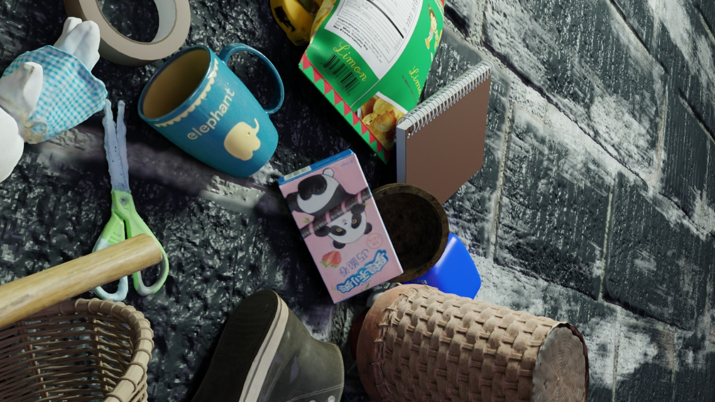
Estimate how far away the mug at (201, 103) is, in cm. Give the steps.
Edges: (137, 105), (282, 104)
Real span across the view ≈ 13.0 cm
Apparent span = √((282 - 137)² + (105 - 104)²) = 145 px
Focal length ≈ 580 px
Distance = focal length × real span / apparent span = 580 × 13.0 / 145 = 52.0 cm
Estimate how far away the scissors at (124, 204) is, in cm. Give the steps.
Edges: (122, 100), (122, 300)
Real span across the view ≈ 17.1 cm
Apparent span = 300 - 100 = 200 px
Distance = focal length × real span / apparent span = 580 × 17.1 / 200 = 49.6 cm
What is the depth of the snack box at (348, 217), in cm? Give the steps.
Edges: (313, 164), (367, 290)
Real span across the view ≈ 15.1 cm
Apparent span = √((367 - 313)² + (290 - 164)²) = 137 px
Distance = focal length × real span / apparent span = 580 × 15.1 / 137 = 63.9 cm
